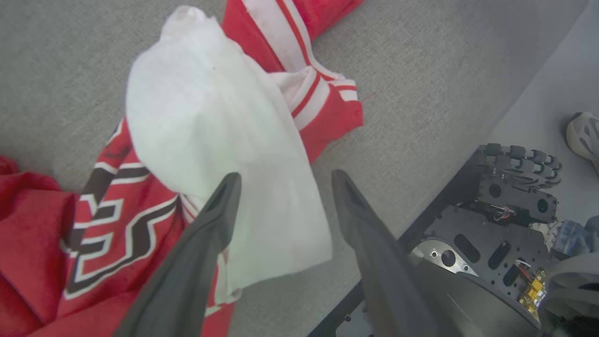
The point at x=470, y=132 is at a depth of eighteen centimetres.
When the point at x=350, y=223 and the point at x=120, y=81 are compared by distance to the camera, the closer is the point at x=350, y=223.
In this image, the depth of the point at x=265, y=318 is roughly sixteen centimetres.
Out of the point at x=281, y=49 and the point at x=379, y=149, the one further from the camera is the point at x=379, y=149.
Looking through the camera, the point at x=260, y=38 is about twelve centimetres away.
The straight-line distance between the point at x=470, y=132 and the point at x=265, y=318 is twenty-one centimetres.
